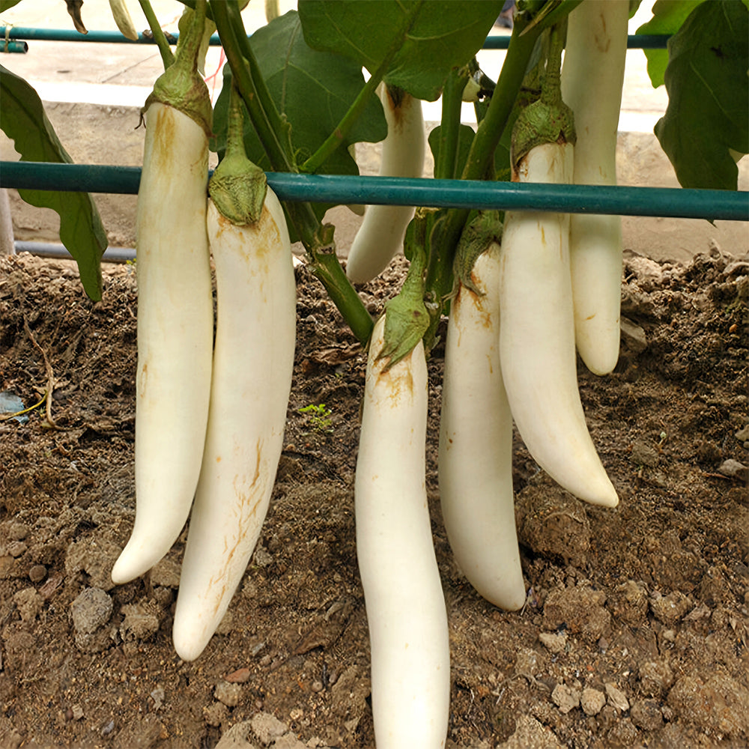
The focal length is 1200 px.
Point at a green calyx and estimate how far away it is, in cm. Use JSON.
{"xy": [407, 301], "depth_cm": 66.5}
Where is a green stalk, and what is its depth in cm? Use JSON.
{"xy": [480, 155], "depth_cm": 67.3}
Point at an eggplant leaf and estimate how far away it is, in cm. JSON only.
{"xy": [305, 97], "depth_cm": 76.9}
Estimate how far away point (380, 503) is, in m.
0.651
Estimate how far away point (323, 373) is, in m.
1.033
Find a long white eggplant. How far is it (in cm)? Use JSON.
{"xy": [168, 334], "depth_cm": 59.8}
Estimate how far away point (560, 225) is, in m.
0.625
